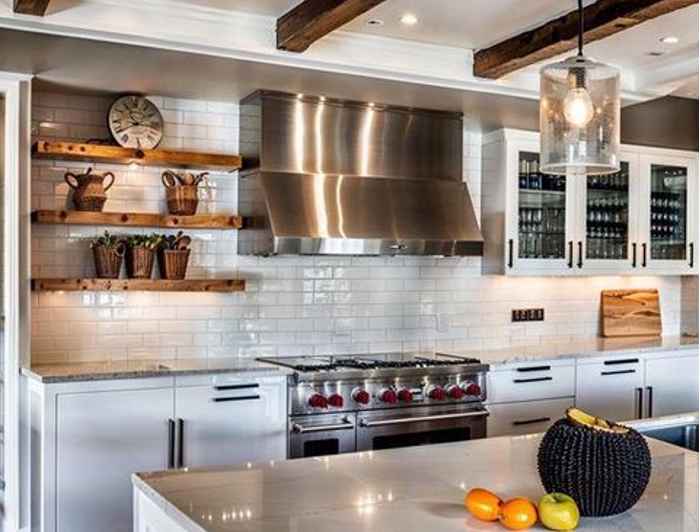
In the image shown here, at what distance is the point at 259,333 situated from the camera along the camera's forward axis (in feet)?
17.4

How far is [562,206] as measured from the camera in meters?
5.87

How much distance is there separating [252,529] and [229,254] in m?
3.42

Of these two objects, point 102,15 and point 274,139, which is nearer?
point 102,15

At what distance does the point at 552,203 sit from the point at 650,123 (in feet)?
2.91

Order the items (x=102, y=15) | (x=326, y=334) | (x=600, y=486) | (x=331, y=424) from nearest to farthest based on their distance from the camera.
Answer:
1. (x=600, y=486)
2. (x=102, y=15)
3. (x=331, y=424)
4. (x=326, y=334)

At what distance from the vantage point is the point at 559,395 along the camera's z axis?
5331 mm

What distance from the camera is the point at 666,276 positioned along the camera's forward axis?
6.62 m

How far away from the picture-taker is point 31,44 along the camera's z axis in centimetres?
393

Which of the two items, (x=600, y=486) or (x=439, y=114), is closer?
(x=600, y=486)

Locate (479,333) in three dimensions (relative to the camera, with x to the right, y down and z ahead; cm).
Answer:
(87, 45, 596)

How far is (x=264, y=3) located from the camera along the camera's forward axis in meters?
4.05

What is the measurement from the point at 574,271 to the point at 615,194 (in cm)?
64

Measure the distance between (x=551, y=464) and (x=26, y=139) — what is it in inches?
131

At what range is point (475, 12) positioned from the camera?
4.18 metres

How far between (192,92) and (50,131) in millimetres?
782

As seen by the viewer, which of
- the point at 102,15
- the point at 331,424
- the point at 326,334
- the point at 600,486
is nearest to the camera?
the point at 600,486

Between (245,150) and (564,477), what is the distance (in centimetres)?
351

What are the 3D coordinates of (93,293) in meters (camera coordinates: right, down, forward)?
(-1.39, 0.15, 4.92)

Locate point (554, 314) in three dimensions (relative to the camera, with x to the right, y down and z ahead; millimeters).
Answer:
(1424, 336, 6239)

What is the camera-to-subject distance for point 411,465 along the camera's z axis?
8.33 feet

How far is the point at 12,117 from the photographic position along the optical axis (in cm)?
441

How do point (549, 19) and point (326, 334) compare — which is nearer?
point (549, 19)
